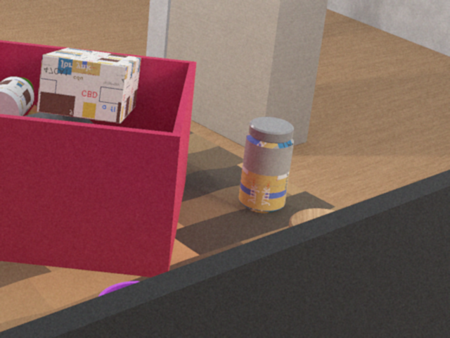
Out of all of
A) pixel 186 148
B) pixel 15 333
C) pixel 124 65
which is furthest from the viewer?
pixel 186 148

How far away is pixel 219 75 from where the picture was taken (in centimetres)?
309.3

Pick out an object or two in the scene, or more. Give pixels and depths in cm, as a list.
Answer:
- bottle (15,96): 103.9 cm

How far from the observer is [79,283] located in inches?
38.22

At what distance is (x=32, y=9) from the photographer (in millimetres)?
4395

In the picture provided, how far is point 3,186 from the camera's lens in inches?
37.73

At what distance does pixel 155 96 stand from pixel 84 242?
0.883 feet

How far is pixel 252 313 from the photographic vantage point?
60.4 cm

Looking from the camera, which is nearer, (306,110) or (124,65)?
(124,65)

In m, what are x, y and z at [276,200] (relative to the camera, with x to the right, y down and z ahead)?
(0.066, 0.040, 1.161)

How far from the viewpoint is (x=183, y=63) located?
3.801 feet

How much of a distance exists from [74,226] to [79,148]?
9.2 centimetres

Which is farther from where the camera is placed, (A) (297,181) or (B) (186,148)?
(A) (297,181)

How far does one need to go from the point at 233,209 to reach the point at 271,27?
5.817 feet

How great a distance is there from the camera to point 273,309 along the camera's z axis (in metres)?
0.620

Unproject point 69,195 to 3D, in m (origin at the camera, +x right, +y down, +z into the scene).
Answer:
(-0.165, 0.028, 0.960)

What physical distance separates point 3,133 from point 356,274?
1.414ft

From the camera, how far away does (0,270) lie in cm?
97.9
